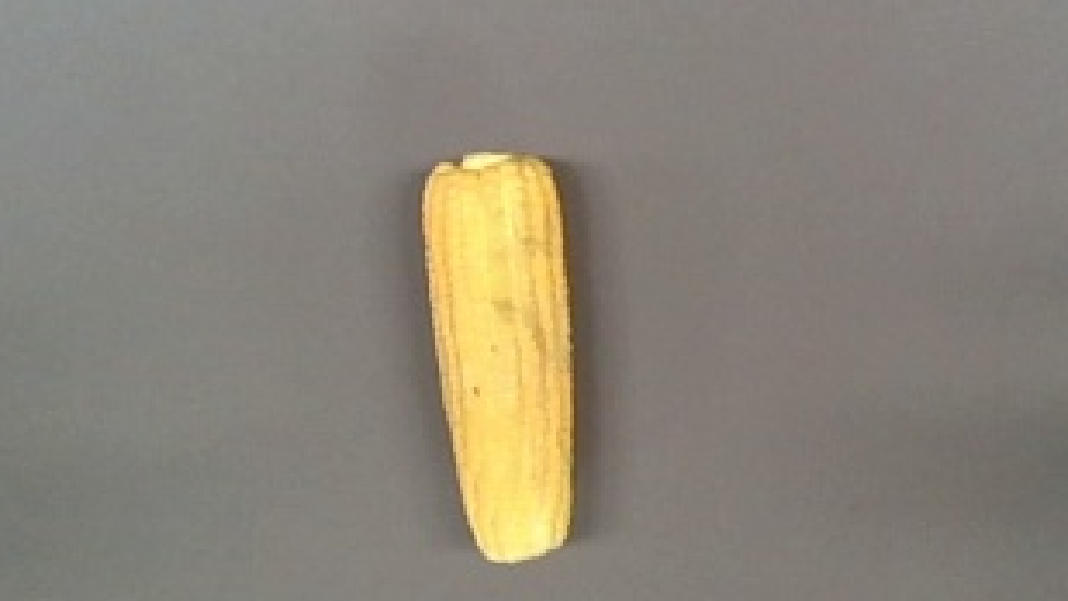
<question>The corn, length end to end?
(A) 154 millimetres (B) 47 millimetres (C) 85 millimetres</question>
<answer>(A) 154 millimetres</answer>
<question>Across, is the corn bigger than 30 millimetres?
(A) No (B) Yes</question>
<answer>(B) Yes</answer>
